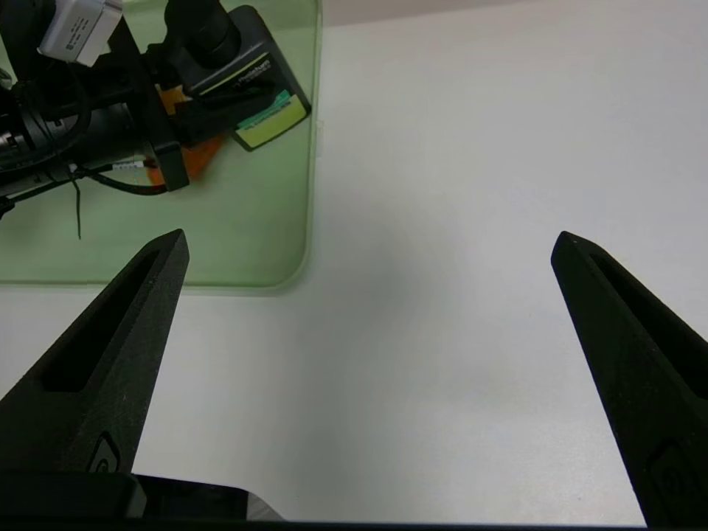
20 cm — is the spot at pixel (x=178, y=150) closer than that to the camera? Yes or no?
No.
What's the depth to the spot at pixel (x=627, y=254), in centimetres?
About 32.4 cm.
Depth order question: does the spot at pixel (x=304, y=31) come after the spot at pixel (x=198, y=132) going away from the camera? Yes or no?
Yes.
Is distance camera to the spot at pixel (x=221, y=405) smaller than 20 cm? Yes or no?
No.
what depth is the spot at pixel (x=540, y=66) at
Use centimetres.
About 36.0 cm.
From this vantage point, how far off is the spot at pixel (x=292, y=154), in centimetres?
About 38.2 cm.
Let me check the distance from the spot at pixel (x=304, y=31) to the spot at pixel (x=178, y=150). Use centimetres.
About 18.2 cm.
